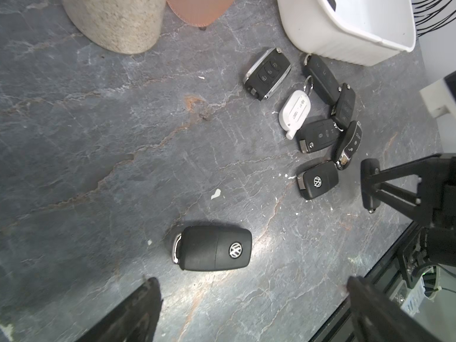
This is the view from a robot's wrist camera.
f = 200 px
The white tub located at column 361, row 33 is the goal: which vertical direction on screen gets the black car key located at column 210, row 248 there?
up
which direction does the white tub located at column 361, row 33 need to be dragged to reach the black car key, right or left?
left
